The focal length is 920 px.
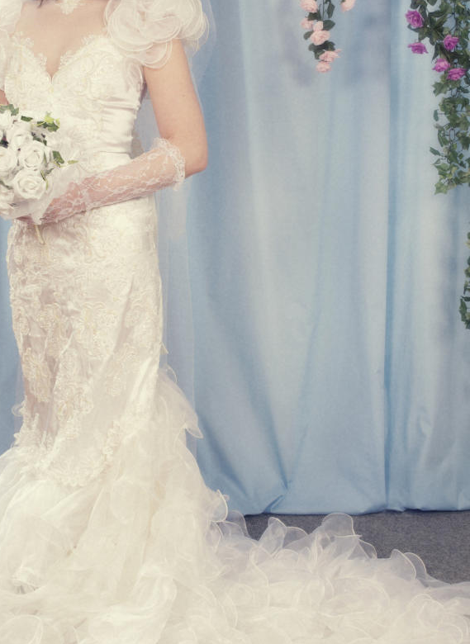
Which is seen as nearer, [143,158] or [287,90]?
[143,158]

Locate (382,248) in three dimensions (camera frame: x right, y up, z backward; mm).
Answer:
(583, 292, -3652)

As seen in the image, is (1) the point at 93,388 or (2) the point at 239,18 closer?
(1) the point at 93,388

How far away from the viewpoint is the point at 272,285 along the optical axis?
367 centimetres

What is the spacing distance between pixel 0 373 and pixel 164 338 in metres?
0.94

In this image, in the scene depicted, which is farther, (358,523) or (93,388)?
(358,523)

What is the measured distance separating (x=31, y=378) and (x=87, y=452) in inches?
11.8

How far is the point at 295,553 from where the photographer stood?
2935 mm

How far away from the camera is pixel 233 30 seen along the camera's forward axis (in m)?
3.48

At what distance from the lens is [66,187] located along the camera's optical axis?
2.39 m

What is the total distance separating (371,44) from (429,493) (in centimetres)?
179

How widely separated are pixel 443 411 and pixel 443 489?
12.3 inches

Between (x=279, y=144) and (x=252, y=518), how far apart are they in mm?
1477

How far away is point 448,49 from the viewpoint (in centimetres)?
334

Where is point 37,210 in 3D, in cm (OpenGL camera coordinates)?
(-49, 28, -229)

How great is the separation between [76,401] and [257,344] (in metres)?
1.26

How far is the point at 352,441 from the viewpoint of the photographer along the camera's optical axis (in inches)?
147

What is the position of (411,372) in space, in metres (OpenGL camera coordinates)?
(0.71, -0.21, -3.74)

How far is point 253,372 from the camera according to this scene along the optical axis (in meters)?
3.69

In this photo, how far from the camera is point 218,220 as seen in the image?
361 centimetres

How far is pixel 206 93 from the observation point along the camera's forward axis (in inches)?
140
